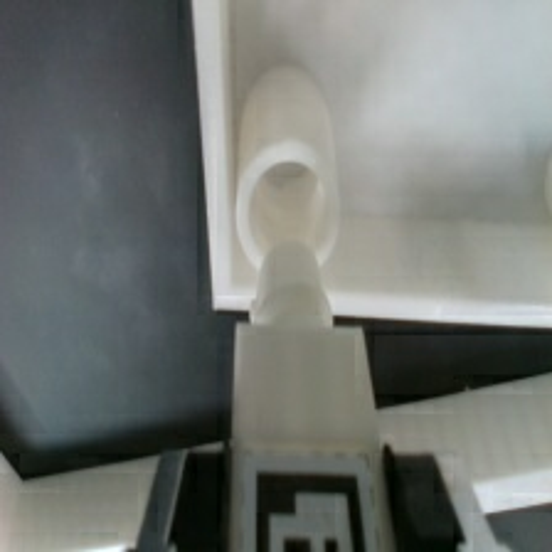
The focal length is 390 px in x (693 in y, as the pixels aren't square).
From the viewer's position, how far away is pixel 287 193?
0.142m

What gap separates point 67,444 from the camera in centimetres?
23.2

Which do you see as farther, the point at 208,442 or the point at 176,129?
the point at 208,442

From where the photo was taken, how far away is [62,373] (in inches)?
8.03

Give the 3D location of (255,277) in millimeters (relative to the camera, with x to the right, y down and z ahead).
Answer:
(-9, 1, 135)

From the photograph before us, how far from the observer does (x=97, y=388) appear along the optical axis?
20.9 cm

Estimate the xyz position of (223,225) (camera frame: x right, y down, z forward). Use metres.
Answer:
(-0.018, -0.008, 0.122)

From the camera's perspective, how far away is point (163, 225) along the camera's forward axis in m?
0.163

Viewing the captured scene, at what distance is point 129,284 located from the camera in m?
0.178

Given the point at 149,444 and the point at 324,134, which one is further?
the point at 149,444

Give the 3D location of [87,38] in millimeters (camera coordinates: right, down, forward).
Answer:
(-64, -44, 130)

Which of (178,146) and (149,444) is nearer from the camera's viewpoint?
(178,146)

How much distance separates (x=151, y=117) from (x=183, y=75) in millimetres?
16

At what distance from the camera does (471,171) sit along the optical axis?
14.8cm

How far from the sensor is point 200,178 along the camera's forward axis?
15.4 cm

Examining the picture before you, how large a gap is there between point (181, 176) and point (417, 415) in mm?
145

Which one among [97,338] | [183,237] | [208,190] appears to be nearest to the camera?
[208,190]

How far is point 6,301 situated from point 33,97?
7.3 centimetres

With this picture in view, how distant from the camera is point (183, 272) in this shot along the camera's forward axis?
0.573 ft

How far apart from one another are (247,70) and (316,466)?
0.280 ft

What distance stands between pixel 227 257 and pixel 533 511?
262mm

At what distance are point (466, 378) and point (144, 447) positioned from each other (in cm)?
18.5

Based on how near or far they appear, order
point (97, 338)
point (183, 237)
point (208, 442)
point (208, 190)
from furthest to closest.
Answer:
point (208, 442), point (97, 338), point (183, 237), point (208, 190)
